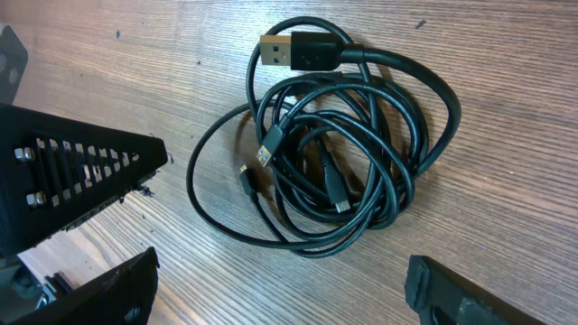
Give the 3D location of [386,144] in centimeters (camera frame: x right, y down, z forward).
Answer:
(6.1, -1.0, 17.8)

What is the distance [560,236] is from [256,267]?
0.714 feet

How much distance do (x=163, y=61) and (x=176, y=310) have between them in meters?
0.284

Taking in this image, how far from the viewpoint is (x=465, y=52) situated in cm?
17.7

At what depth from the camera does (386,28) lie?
20.0 cm

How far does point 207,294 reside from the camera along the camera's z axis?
30.9 cm

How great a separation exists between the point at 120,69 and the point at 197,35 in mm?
141

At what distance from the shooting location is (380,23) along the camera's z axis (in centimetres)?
20.2

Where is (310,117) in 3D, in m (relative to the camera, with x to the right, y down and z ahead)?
(0.017, -0.031, 0.205)

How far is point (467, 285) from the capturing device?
0.235ft

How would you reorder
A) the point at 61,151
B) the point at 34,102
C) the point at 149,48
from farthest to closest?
the point at 34,102, the point at 149,48, the point at 61,151

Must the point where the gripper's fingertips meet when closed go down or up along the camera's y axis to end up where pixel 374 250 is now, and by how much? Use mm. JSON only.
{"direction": "down", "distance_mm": 30}

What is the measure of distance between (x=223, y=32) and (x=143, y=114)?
14.9 centimetres

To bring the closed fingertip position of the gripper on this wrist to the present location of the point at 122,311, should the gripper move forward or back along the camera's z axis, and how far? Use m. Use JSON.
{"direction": "back", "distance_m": 0.018}

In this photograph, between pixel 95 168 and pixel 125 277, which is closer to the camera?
pixel 125 277

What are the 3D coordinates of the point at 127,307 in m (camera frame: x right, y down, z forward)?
(-0.043, 0.040, 0.079)

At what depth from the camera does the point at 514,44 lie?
0.539 ft

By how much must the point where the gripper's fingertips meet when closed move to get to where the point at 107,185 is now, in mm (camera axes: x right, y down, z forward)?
(-90, -23, 53)

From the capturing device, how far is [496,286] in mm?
176

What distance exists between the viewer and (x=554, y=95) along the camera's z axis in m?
0.157

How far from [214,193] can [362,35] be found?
19.6 cm

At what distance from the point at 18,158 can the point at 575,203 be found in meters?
0.274

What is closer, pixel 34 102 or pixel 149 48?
pixel 149 48

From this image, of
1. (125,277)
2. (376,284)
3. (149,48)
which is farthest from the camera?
(149,48)

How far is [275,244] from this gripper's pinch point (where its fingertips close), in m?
0.135

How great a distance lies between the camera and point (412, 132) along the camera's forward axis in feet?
0.600
